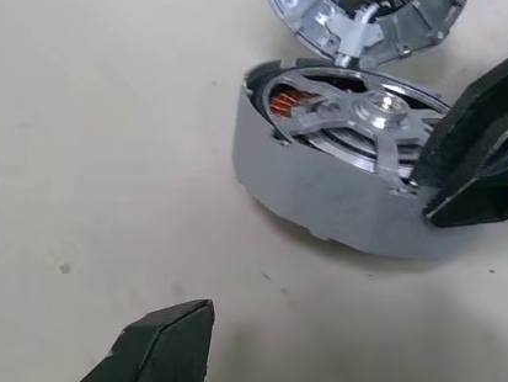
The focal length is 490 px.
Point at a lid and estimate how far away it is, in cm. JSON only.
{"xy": [373, 12], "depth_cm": 16.5}
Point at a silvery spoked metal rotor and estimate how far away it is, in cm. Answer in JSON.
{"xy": [367, 118], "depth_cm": 14.0}
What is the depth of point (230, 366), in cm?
13.3
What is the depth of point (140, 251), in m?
0.150
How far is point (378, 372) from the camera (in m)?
0.138
